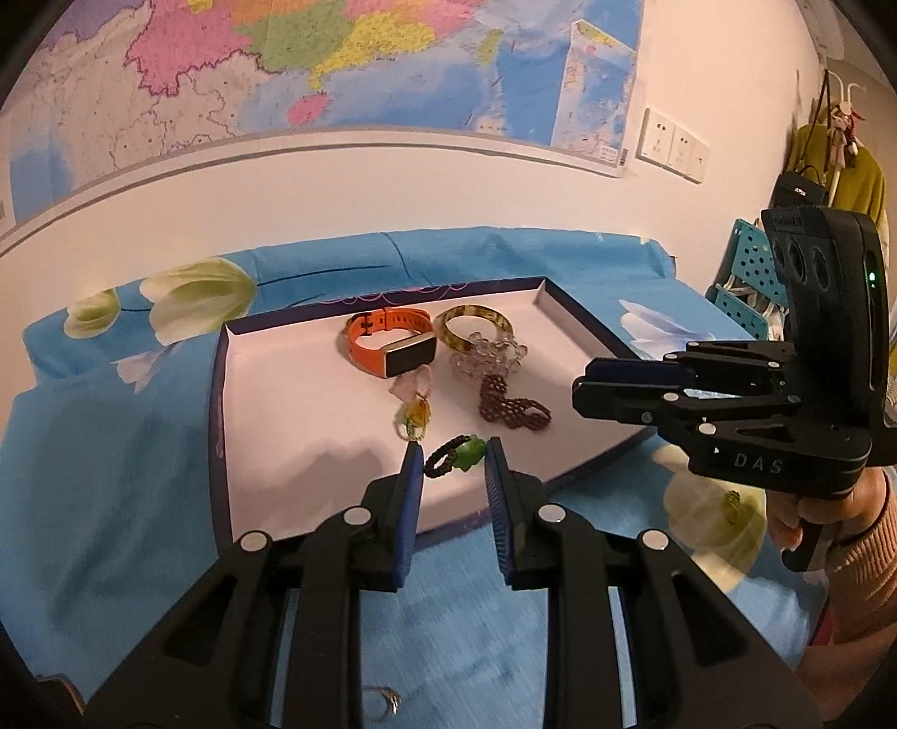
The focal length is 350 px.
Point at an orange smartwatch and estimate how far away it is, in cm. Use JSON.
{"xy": [415, 350], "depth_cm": 23.5}
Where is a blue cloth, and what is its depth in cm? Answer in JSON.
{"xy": [456, 618], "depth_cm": 12.6}
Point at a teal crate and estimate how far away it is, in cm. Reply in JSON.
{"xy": [730, 304], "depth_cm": 75.0}
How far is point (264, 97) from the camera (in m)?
0.195
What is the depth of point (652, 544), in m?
0.063
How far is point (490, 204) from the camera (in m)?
0.367
